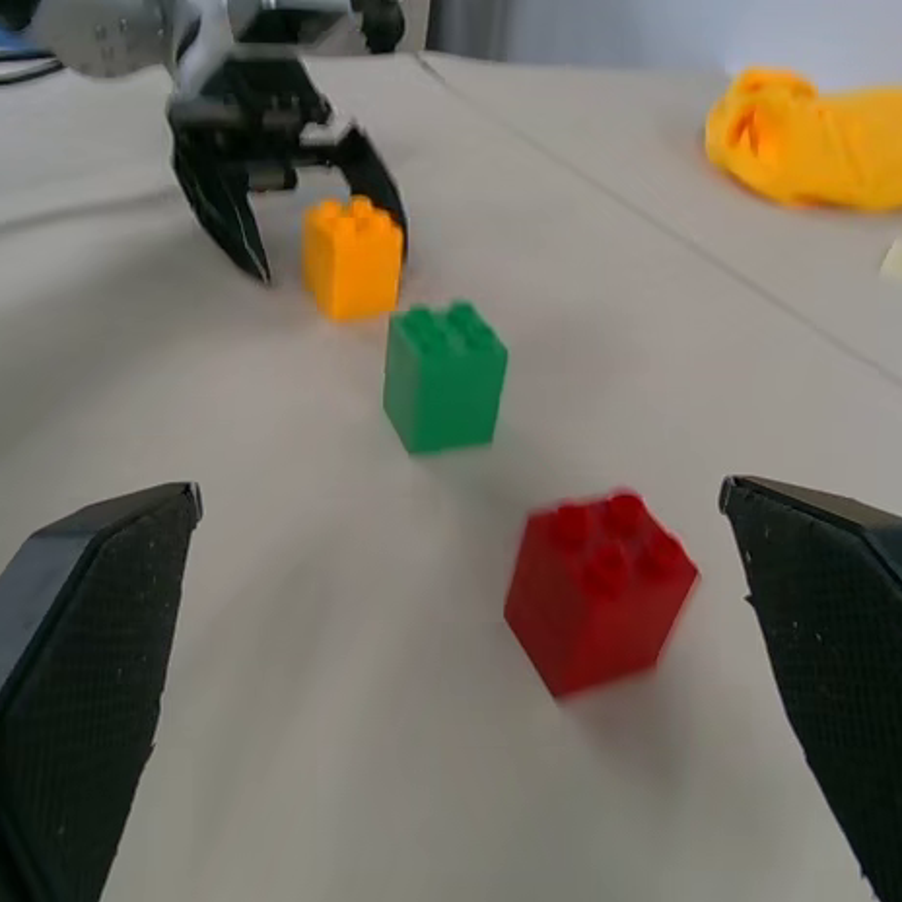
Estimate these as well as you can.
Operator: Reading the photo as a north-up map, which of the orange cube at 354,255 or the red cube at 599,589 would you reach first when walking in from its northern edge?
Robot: The orange cube.
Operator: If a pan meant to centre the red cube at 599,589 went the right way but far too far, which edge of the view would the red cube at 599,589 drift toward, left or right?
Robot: Left.
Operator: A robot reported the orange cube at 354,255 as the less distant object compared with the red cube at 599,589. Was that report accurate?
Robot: No.
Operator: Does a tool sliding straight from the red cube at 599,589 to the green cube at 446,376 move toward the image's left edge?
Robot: Yes.
